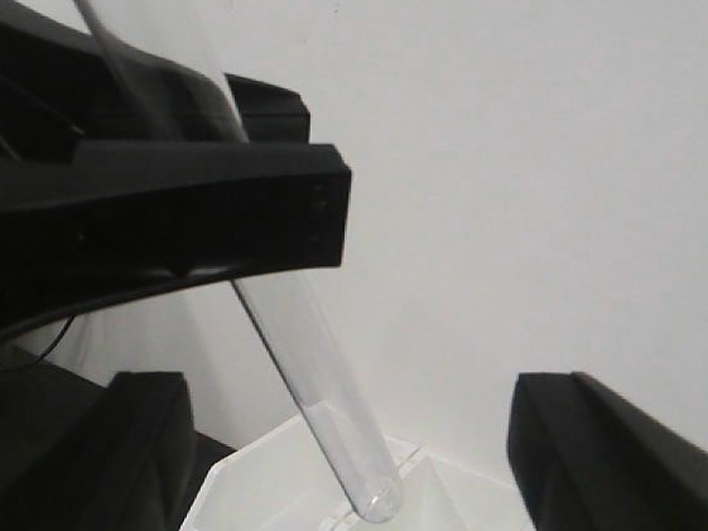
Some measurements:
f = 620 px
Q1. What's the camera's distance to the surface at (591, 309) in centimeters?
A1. 64.8 cm

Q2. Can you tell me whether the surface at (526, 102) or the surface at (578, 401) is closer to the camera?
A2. the surface at (578, 401)

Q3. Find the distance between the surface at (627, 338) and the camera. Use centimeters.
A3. 63.4 cm

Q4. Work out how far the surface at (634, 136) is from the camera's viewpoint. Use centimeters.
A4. 60.4 cm

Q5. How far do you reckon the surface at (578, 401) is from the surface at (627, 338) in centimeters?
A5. 58.4 cm

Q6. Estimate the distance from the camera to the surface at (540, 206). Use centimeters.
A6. 65.9 cm

